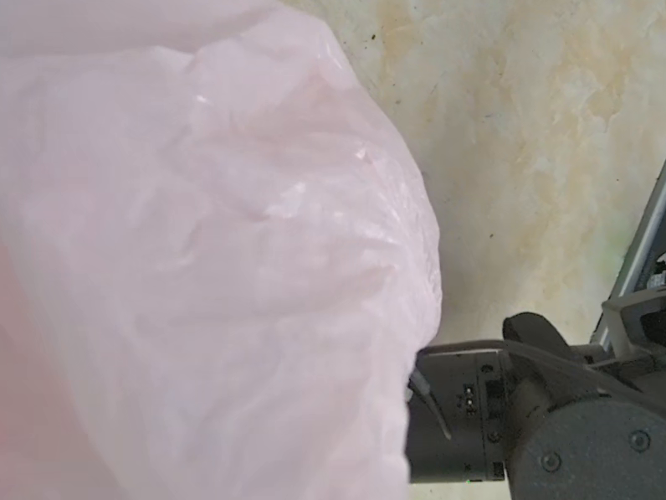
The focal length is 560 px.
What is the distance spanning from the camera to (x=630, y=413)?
16.7 centimetres

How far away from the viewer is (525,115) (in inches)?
16.77

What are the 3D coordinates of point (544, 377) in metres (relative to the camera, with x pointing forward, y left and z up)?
(0.204, -0.077, -0.043)

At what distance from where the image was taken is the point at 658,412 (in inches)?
6.52

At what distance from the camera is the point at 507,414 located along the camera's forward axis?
21.9cm

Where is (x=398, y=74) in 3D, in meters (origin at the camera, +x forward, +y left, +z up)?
(0.386, -0.047, 0.114)

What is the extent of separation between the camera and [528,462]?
0.175 m

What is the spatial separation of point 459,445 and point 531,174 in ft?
0.790

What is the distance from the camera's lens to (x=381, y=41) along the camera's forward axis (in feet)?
1.257

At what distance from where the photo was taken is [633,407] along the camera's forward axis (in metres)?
0.167

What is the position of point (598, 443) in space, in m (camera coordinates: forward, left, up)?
(0.170, -0.081, -0.055)

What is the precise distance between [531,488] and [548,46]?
36.7 centimetres

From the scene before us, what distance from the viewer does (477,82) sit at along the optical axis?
1.351ft

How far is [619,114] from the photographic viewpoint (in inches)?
18.40

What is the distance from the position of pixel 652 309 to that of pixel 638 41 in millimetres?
351
